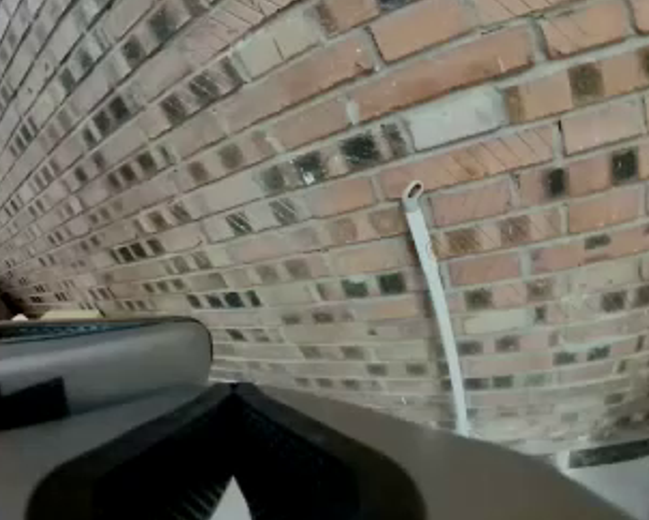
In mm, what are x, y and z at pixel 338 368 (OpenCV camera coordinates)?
(38, 256, 770)

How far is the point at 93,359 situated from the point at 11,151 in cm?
105.6

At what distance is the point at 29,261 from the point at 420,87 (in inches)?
59.17

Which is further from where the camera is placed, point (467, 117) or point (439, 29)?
point (467, 117)

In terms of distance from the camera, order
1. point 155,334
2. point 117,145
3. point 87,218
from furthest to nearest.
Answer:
1. point 87,218
2. point 117,145
3. point 155,334

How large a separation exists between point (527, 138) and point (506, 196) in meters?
0.08

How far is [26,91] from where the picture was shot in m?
0.49

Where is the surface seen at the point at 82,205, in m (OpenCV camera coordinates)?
(-0.620, -0.135, 0.680)

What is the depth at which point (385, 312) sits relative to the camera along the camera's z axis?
0.62 m

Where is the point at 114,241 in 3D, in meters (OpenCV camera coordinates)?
(-0.542, -0.040, 0.729)

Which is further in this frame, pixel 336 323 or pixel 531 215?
pixel 336 323

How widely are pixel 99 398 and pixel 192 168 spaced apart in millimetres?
529

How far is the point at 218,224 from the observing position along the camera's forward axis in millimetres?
600

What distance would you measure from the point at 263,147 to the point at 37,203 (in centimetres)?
82.1

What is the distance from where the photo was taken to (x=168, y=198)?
0.59m

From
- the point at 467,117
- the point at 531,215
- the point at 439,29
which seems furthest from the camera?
the point at 531,215

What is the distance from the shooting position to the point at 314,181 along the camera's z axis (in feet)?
1.62

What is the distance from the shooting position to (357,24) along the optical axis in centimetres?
34.6

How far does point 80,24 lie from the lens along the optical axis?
1.257 feet

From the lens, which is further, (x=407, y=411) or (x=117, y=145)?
(x=407, y=411)

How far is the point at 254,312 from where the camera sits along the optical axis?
729mm

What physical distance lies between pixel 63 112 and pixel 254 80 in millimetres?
478

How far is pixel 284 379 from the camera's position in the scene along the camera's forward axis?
2.840 feet
